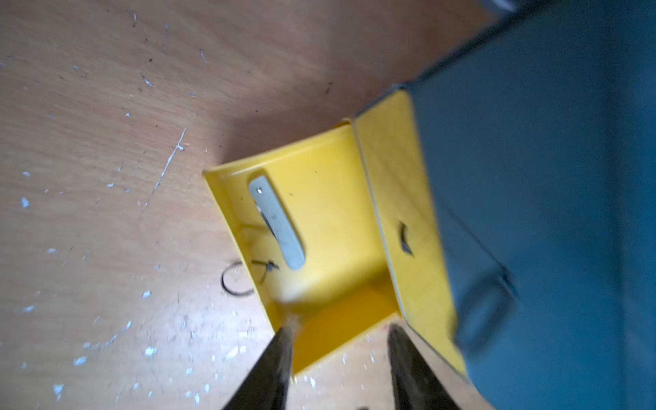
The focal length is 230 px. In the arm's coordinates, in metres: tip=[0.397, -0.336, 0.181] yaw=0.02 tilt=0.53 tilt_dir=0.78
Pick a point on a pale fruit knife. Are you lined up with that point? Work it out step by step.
Pale fruit knife: pixel (277, 222)
Spot straight below the gripper: (272, 238)
Gap right in the image ~ 0.005 m
Gap up in the image ~ 0.017 m
Image right, in the arm's axes = (cos(yaw), sin(yaw)) = (cos(0.02), sin(0.02)) = (1.000, 0.020)
Image up, in the arm's axes = (-sin(yaw), cos(yaw)) = (-0.020, 1.000)
Move = gap right * image right + gap up * image up = 0.005 * (1.000, 0.020) + 0.017 * (-0.020, 1.000) = (0.005, 0.017) m
Target = tip + move = (0.397, -0.336) + (0.005, 0.017) = (0.402, -0.319) m
Length of the move = sqrt(0.005**2 + 0.017**2) = 0.018 m
Lined up (within 0.02 m)? 0.018 < 0.02, so yes
